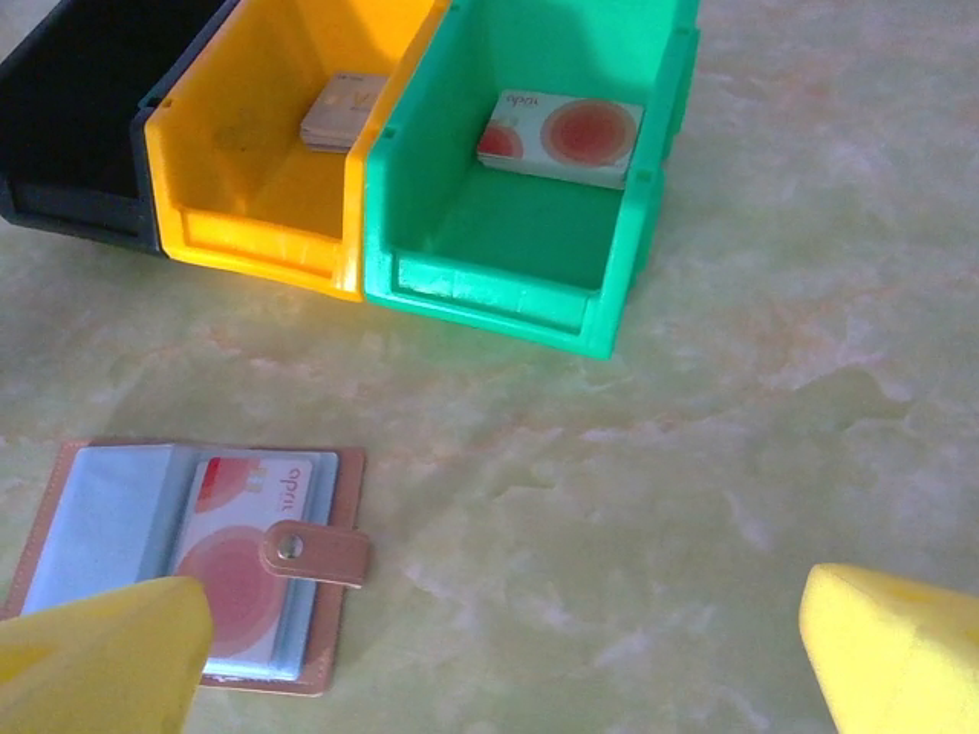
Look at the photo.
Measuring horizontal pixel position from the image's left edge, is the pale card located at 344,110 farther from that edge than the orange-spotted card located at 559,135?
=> no
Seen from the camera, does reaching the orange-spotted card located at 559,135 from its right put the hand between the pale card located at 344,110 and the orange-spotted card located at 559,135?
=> no
